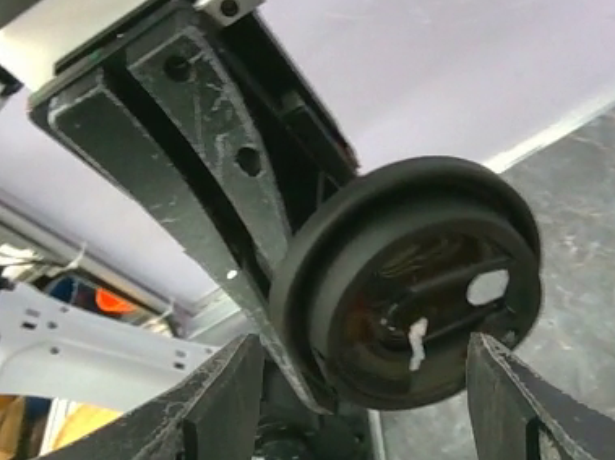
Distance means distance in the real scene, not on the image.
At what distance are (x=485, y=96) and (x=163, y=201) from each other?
56.3cm

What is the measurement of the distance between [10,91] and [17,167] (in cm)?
48.1

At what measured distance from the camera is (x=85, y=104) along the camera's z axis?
7.36 inches

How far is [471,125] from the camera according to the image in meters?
0.717

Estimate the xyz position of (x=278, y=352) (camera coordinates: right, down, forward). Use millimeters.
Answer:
(-9, 39, 203)

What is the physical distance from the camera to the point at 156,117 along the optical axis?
19.4cm

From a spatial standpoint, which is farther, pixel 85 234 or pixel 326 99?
pixel 85 234

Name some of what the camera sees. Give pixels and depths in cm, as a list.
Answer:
- loose black lid (409, 284): 18.4 cm

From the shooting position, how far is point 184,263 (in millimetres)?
853

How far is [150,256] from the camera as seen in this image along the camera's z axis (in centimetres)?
84.1

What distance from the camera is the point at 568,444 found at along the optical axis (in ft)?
0.259

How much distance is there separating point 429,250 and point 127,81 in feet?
0.328

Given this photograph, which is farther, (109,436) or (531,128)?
(531,128)

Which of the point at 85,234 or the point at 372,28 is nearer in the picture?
the point at 372,28

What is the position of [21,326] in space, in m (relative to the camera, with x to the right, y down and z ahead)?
(-0.182, 0.062, 0.422)

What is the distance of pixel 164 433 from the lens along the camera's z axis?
9.0 cm

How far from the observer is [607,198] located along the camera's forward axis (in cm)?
56.1

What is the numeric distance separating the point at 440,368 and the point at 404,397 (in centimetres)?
1.5
